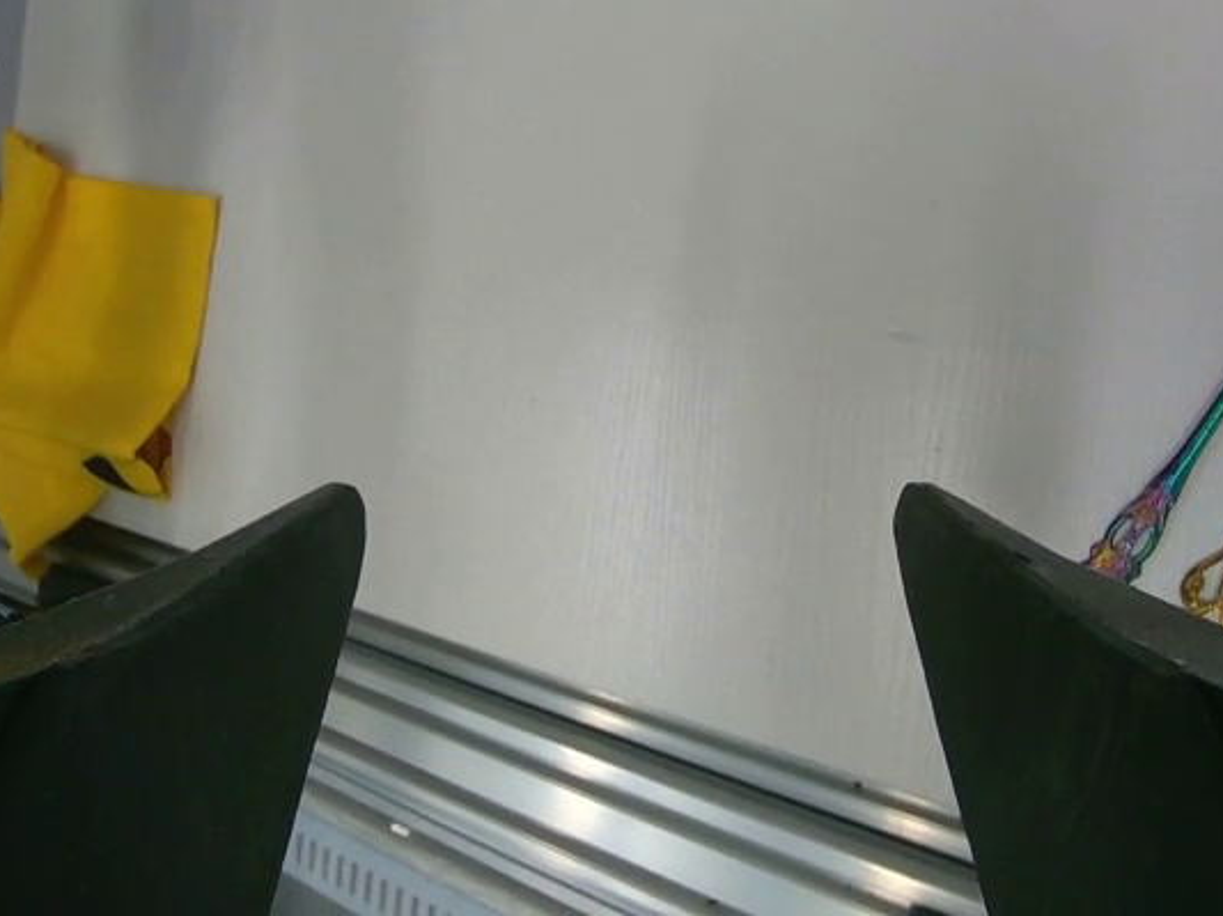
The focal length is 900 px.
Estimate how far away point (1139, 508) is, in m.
0.301
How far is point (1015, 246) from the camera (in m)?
0.324
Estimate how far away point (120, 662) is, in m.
0.079
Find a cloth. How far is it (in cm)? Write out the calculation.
Location: (60, 313)
Endpoints: (2, 526), (80, 176)
Size in the image = sqrt((80 - 2)^2 + (526 - 176)^2) = 359 px
Actual size: about 25.0 cm
Depth = focal length * actual size / size in the image = 900 * 25.0 / 359 = 62.7 cm
